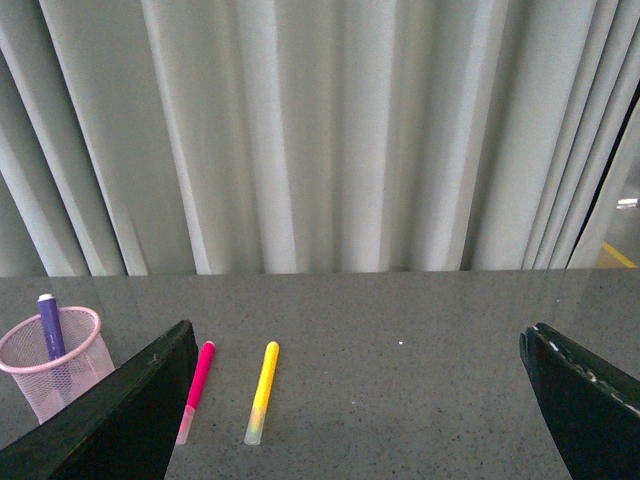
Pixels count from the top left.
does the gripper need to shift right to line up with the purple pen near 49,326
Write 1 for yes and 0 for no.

0

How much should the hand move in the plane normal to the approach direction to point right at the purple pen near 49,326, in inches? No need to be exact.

Left by 11 in; down by 8 in

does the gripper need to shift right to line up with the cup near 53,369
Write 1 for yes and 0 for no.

0

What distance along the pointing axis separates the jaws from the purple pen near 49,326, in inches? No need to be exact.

About 8 in

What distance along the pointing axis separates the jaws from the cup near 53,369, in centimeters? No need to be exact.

About 17 cm

